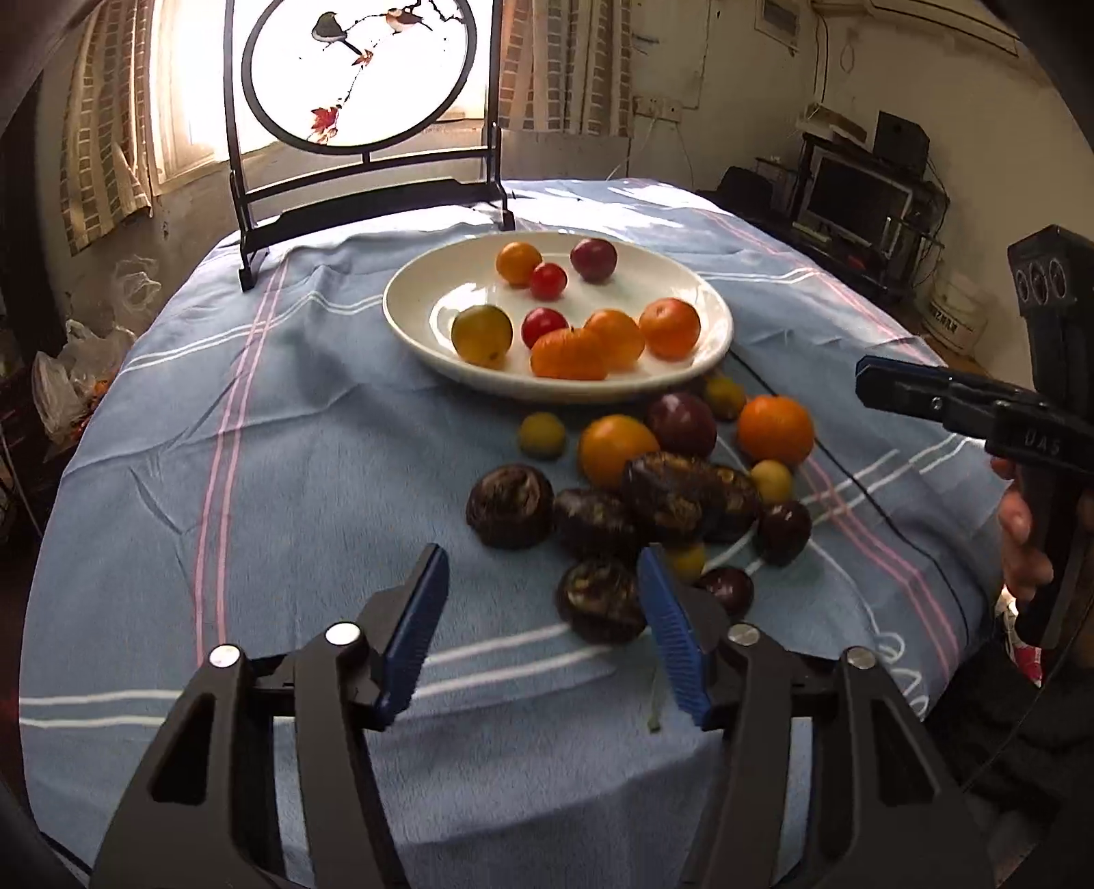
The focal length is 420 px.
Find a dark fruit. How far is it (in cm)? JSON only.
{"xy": [511, 501], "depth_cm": 17.3}
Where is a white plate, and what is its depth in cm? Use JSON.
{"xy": [450, 279], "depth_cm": 33.3}
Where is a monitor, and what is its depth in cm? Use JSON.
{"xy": [852, 199], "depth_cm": 103.1}
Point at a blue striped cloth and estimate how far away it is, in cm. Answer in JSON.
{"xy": [271, 461], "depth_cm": 20.4}
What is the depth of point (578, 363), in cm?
22.2
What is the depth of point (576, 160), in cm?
109.5
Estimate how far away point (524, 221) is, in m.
0.52
